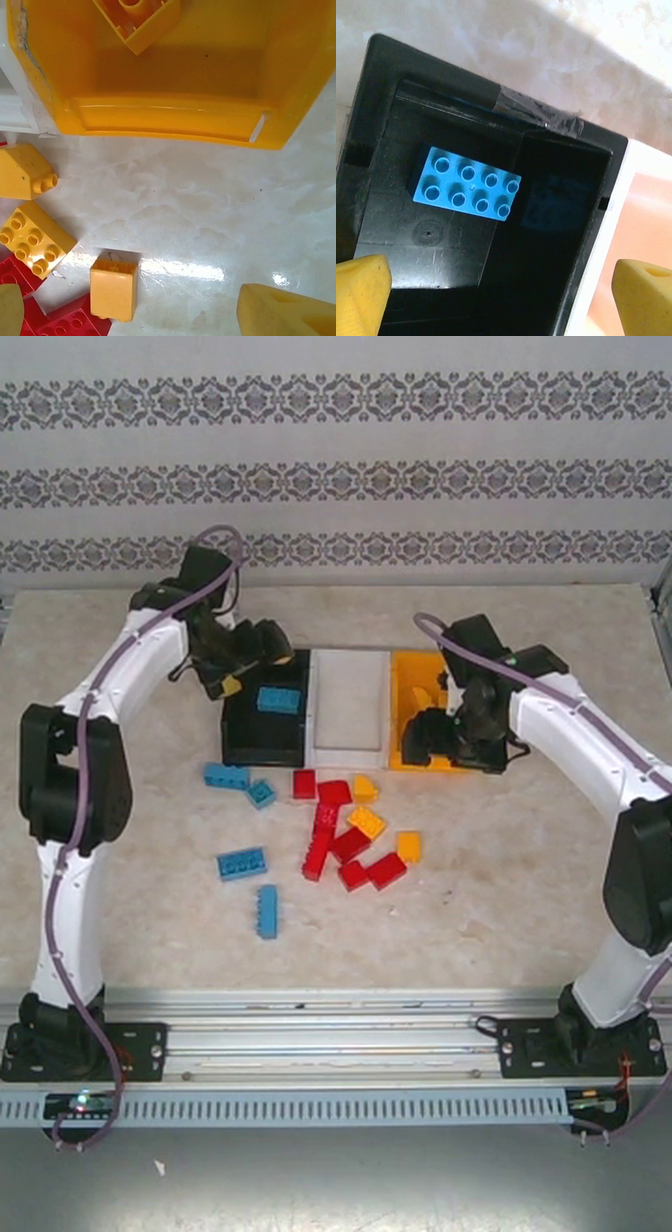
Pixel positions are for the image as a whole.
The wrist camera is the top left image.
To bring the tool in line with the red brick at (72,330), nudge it left.
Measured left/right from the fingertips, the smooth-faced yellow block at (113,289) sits 1.1cm to the left.
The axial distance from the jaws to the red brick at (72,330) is 8.4cm.
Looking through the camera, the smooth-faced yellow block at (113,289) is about 20.9cm away.
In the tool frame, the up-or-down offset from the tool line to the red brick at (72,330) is 12.2cm down.
